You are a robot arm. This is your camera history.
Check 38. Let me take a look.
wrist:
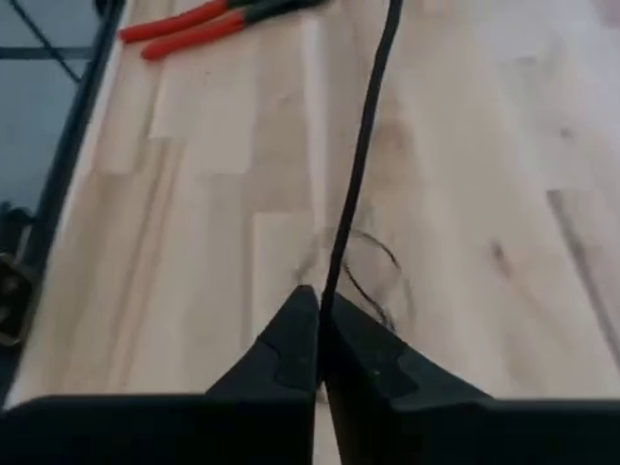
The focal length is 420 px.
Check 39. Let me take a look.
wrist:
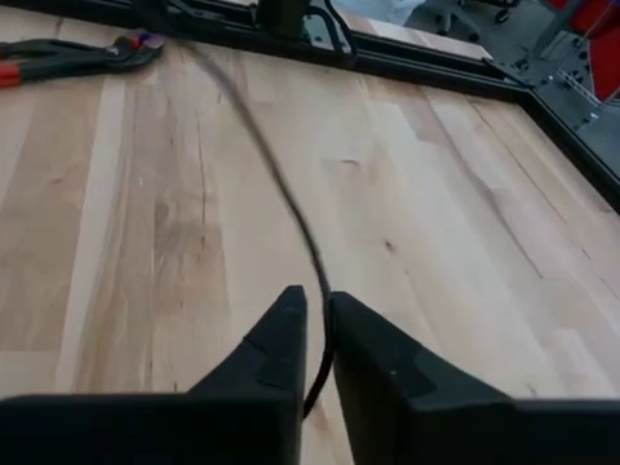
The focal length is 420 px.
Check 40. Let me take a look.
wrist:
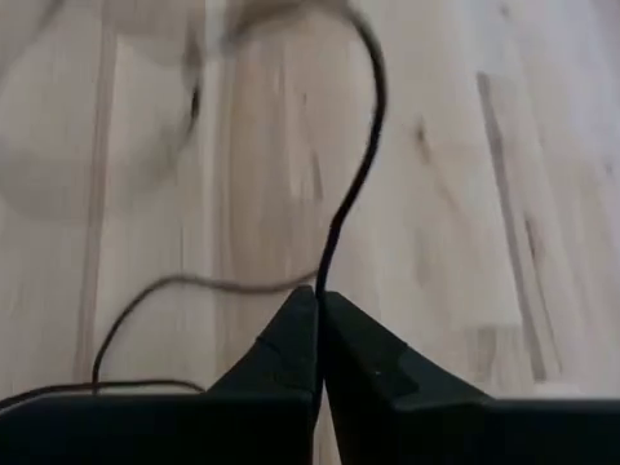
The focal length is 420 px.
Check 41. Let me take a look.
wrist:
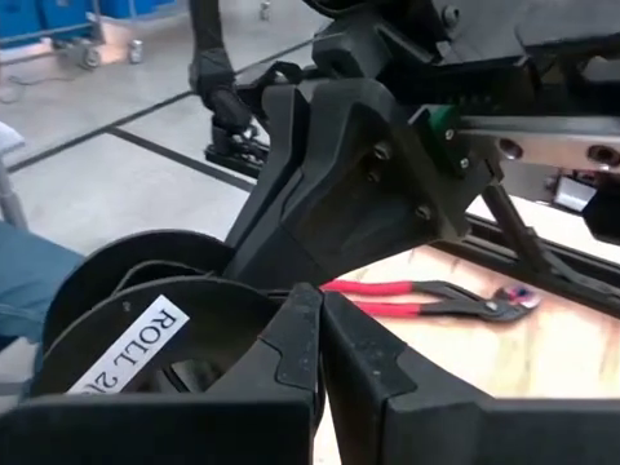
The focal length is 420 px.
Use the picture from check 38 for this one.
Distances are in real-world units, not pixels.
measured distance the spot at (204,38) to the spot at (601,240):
15 inches
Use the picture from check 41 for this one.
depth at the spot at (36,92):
107 inches
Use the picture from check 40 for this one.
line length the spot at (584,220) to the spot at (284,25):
9 inches
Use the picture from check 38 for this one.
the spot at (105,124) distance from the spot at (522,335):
14 inches
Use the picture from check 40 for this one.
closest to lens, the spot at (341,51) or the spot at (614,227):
the spot at (341,51)
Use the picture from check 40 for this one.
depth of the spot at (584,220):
11 inches
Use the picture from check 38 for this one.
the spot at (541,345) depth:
11 inches
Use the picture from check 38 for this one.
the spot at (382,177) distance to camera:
13 inches
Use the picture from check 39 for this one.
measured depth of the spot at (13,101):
11 inches
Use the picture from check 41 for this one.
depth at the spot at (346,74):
5 inches
